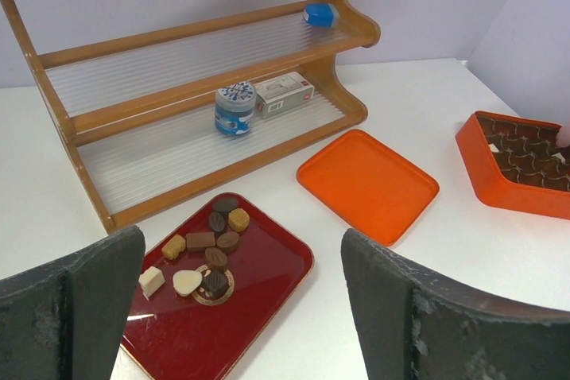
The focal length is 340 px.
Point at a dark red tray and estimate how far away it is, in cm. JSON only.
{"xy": [189, 338], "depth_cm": 38.8}
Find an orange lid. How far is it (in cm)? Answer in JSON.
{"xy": [369, 184], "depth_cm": 56.5}
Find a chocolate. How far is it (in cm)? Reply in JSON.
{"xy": [200, 240], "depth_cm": 44.7}
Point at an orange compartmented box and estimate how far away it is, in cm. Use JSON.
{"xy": [530, 178], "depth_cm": 55.9}
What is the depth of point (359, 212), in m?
0.527
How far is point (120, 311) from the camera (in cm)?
12.3
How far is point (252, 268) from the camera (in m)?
0.451
